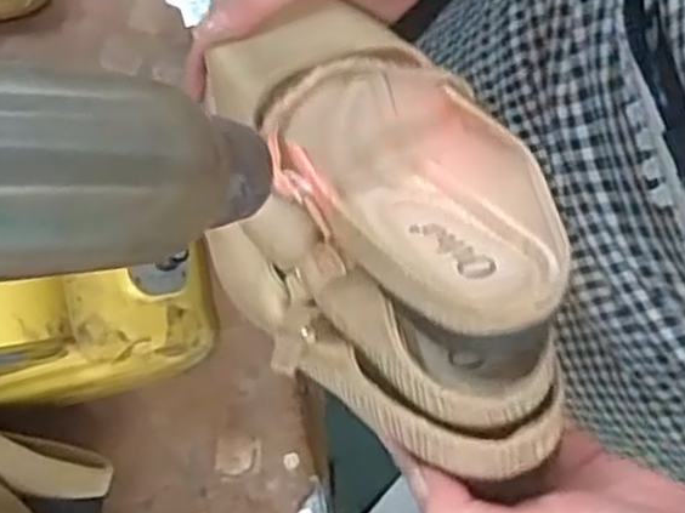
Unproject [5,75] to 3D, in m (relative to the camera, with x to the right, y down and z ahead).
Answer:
(-0.084, -0.045, 0.217)

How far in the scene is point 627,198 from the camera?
46.1 cm

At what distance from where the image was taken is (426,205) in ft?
1.22

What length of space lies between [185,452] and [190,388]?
1.54 inches

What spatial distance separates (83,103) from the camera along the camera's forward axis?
0.23 meters

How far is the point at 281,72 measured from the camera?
1.326ft

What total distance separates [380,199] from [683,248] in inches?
5.84

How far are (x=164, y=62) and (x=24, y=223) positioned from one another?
405 mm

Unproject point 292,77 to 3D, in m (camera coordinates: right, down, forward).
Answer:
(-0.023, -0.080, 0.403)

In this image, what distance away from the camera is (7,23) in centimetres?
58.3

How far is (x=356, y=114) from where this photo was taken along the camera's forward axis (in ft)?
1.37

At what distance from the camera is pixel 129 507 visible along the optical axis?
0.56 metres

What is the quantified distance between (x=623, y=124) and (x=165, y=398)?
1.008 feet

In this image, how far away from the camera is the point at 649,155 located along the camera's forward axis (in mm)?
426

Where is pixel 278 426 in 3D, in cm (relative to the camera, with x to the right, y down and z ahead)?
(-4.2, 10.5, 58.3)

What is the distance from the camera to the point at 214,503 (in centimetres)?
57.1

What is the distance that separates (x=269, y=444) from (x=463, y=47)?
0.969ft
